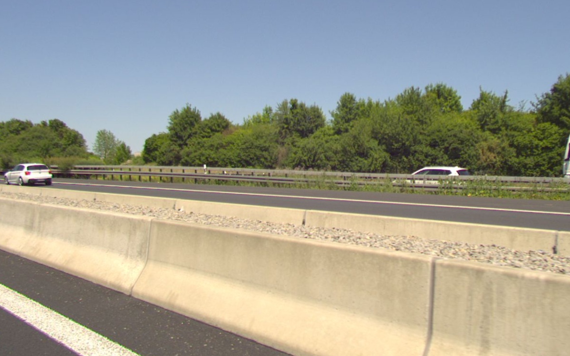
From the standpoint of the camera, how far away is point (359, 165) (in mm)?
55689

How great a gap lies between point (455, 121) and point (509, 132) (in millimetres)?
6598

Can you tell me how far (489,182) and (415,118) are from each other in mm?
37383

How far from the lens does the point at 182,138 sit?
75058mm

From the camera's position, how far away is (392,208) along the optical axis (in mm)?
14859

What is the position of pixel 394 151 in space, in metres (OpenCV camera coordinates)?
(12.71, -3.03, 54.38)

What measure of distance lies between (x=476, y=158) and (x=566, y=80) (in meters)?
11.3

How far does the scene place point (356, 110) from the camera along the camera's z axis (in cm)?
6131

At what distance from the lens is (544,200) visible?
51.6 ft

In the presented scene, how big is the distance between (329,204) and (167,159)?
2438 inches

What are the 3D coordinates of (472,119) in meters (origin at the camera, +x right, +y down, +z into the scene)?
(21.33, -6.44, 52.86)

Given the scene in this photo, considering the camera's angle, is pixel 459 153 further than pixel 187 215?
Yes

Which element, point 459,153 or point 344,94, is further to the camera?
point 344,94

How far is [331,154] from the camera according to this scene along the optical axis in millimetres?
58363

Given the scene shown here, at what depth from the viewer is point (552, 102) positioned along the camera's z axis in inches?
1802

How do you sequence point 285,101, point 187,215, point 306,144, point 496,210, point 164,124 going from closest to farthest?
point 187,215 < point 496,210 < point 306,144 < point 285,101 < point 164,124

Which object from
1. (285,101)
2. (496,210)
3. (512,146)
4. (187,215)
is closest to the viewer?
(187,215)

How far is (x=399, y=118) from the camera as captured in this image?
53656mm

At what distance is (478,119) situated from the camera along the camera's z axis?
2027 inches

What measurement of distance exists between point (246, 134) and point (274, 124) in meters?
5.14

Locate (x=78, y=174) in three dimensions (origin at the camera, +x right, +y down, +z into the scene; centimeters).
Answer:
(-1793, -39, 4271)

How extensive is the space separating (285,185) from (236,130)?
50.2 metres

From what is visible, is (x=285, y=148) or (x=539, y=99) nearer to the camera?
(x=539, y=99)
